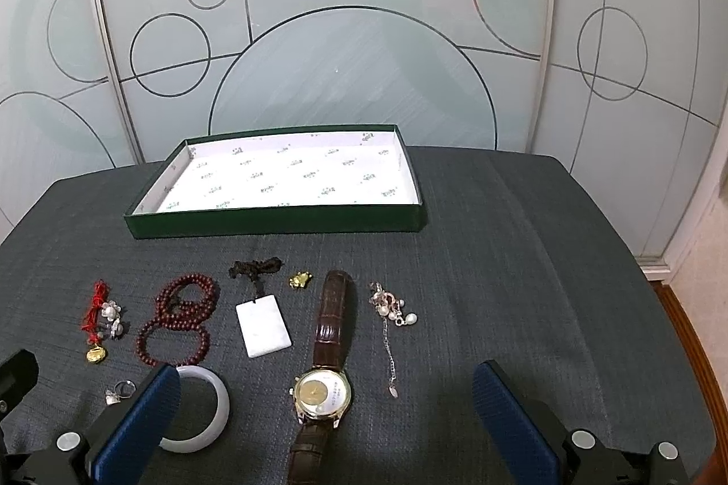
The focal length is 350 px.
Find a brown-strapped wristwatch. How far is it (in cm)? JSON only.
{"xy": [322, 394], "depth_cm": 22.9}
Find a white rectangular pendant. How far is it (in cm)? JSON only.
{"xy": [262, 325], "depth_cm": 27.8}
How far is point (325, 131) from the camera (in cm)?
49.2
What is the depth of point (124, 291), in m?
0.318
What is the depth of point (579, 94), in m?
0.469
